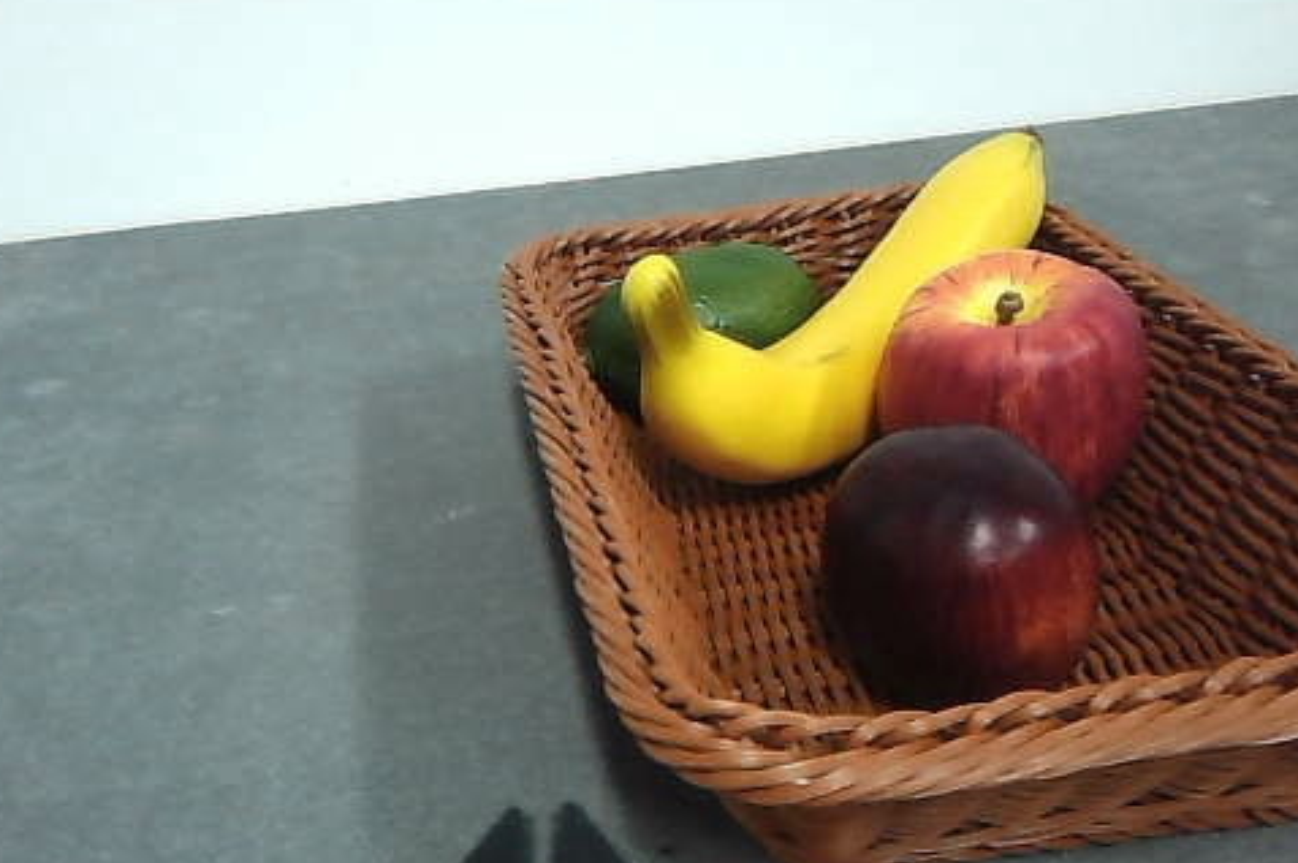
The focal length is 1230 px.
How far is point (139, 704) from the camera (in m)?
0.333
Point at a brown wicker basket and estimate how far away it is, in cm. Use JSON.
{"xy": [932, 758], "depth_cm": 21.0}
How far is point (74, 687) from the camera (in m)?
0.341
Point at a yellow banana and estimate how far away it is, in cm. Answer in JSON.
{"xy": [824, 332], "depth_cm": 37.8}
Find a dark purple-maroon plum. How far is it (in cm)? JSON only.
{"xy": [959, 565], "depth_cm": 26.2}
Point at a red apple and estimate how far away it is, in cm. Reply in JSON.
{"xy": [1014, 370], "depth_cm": 31.4}
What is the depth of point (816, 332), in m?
0.380
